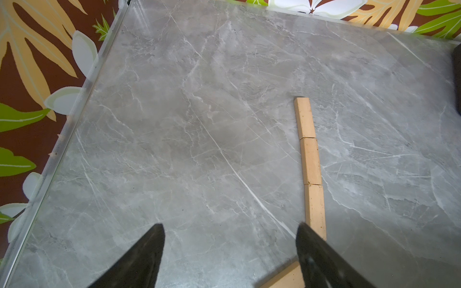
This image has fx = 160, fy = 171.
Compared with the jaws, is the plain wood block located at x=314, y=200 on the left or the right?
right

Along the approach vector, what's the offset from the TCP to the plain wooden block located at x=303, y=111? (Unit: inches)
roughly 9.1 in

left or right for the plain wooden block located at x=303, y=111
right

